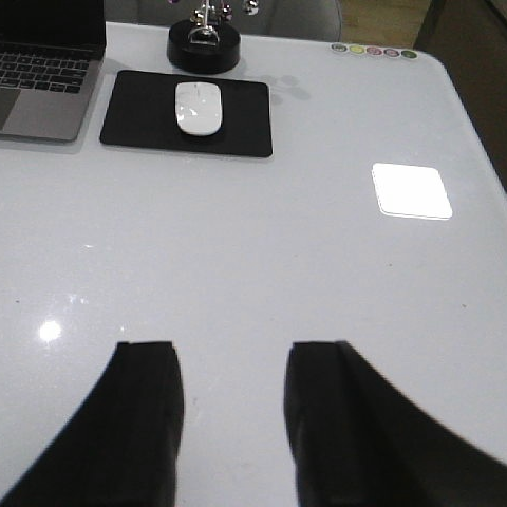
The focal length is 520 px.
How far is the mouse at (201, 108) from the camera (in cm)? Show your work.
Actual span: about 5.6 cm
Edge pixels: (175, 108), (221, 108)
Span in pixels = 221 - 175 = 46 px
Depth = focal length * actual span / span in pixels = 520 * 5.6 / 46 = 63.3 cm
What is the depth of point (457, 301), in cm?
51.1
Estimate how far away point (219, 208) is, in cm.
56.6
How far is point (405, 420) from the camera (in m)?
0.081
